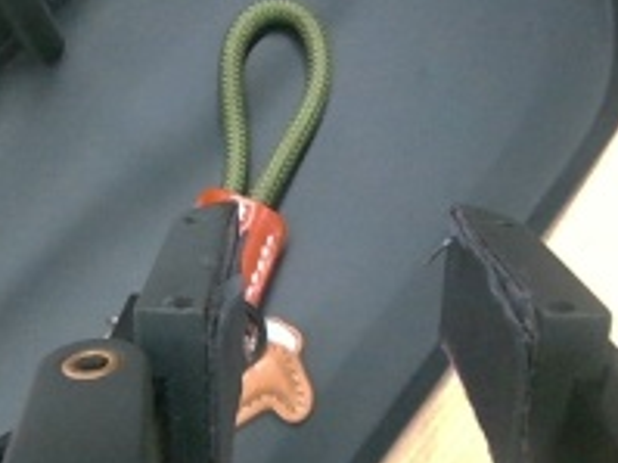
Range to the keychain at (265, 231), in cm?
Around 17.5 cm

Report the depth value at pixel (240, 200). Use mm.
Around 177 mm

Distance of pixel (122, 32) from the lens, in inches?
Around 8.0 in

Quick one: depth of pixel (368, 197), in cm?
Around 19.3 cm

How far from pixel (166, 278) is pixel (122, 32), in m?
Around 0.139 m

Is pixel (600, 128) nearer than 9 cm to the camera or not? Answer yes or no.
No

